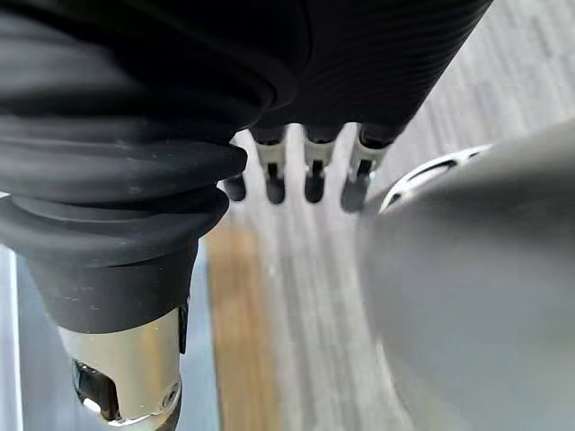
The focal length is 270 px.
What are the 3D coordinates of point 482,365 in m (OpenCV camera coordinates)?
(0.110, 0.076, 0.148)

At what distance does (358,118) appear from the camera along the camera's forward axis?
10.4cm

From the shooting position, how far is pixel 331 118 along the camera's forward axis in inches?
4.04

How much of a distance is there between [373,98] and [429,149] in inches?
19.81

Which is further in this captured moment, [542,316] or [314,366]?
[314,366]

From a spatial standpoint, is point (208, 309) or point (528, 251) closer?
point (528, 251)

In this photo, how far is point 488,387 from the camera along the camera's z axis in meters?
0.14

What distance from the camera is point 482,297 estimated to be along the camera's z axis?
0.16 meters

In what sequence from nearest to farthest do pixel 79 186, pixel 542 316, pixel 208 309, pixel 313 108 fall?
pixel 79 186
pixel 313 108
pixel 542 316
pixel 208 309

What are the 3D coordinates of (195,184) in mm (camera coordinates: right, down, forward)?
(-20, -10, 62)

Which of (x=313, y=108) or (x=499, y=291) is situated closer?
(x=313, y=108)

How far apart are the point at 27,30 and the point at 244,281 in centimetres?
58.4

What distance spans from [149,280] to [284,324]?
57.6cm

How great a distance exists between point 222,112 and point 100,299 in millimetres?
52

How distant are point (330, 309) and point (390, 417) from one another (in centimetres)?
22.0

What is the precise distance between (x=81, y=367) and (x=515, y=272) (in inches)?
7.95

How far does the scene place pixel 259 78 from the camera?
0.211ft

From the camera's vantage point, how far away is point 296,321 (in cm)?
59.2

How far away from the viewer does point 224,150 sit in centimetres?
6.7

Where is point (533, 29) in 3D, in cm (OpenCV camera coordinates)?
(43.5, -34.4, 45.5)

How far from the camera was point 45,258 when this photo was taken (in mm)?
56

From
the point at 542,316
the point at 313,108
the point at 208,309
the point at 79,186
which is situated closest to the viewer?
the point at 79,186

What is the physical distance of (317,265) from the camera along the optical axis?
1.904 feet
